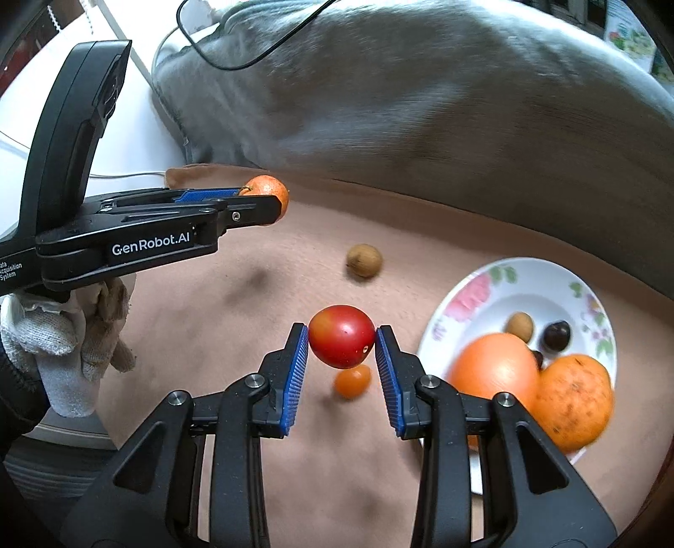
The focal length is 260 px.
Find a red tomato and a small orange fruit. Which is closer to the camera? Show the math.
Red tomato: pixel (340, 331), depth ≈ 10.9 cm
Small orange fruit: pixel (260, 185), depth ≈ 16.5 cm
Compare the depths: 10.9 < 16.5
Answer: red tomato
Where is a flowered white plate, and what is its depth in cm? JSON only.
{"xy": [539, 288], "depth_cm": 16.1}
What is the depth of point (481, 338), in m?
0.14
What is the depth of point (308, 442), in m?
0.17
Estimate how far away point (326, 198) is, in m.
0.27
